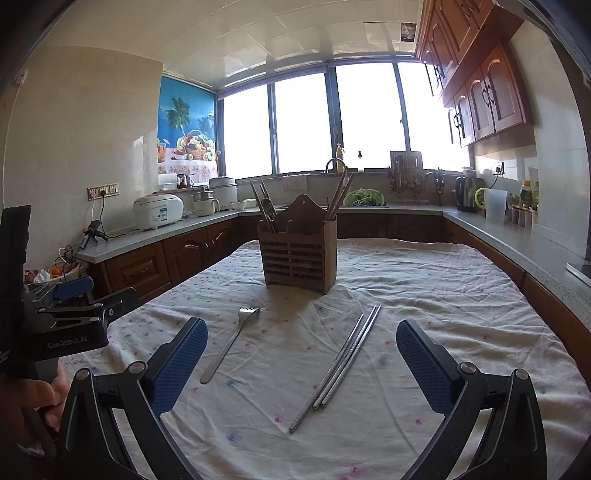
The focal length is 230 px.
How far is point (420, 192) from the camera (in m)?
1.52
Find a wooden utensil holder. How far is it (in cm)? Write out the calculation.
Pixel: (294, 259)
Endpoints: (261, 257), (336, 256)
Apparent size = √((336 - 261)² + (257 - 256)²) = 75 px
Real size ≈ 15.5 cm
Distance = focal length · real size / apparent size = 230 · 15.5 / 75 = 47.5 cm
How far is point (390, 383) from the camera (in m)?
0.20
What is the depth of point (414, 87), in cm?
152.5
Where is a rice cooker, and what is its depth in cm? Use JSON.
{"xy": [154, 211], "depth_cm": 118.3}
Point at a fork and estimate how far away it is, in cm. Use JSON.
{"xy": [245, 314], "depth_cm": 35.1}
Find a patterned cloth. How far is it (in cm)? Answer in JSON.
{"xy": [231, 424], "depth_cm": 16.6}
